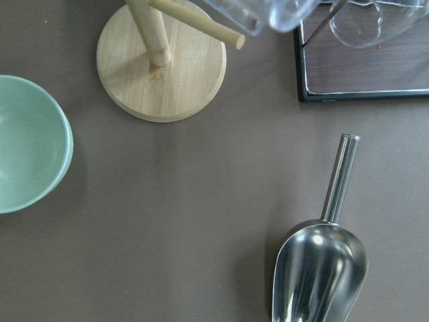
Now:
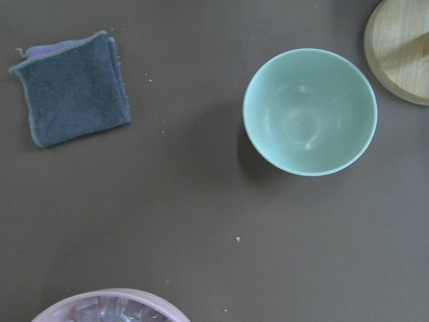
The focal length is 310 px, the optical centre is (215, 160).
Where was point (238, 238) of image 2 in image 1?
out of view
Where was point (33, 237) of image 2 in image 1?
out of view
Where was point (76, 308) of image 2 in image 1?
out of view
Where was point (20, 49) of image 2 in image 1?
out of view
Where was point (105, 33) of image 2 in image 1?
out of view
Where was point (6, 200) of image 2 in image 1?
out of view
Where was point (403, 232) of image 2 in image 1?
[138, 251]
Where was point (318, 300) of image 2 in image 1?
out of view
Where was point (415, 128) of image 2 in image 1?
[150, 145]
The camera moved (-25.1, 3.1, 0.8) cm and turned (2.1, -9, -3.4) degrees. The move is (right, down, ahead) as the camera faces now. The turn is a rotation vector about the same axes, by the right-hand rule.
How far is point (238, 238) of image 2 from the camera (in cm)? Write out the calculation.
Match in image 1: out of view, so can't triangulate
Estimated depth ≈ 36.4 cm
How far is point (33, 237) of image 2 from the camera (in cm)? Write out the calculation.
Match in image 1: out of view, so can't triangulate
Estimated depth ≈ 38.3 cm
